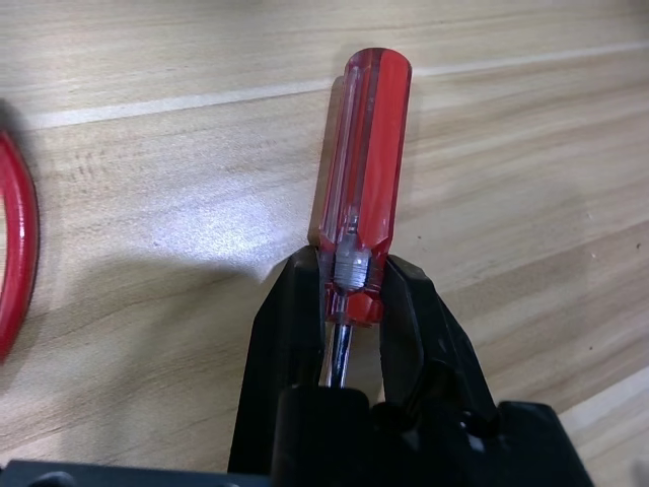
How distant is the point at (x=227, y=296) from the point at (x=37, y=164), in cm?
about 6.3 centimeters
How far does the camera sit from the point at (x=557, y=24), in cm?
about 15.7 centimeters
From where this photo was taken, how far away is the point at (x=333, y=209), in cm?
about 11.3 centimeters
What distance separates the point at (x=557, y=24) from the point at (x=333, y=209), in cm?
about 12.6 centimeters
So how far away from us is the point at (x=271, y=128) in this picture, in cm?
about 12.4 centimeters
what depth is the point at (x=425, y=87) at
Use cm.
about 14.2 centimeters
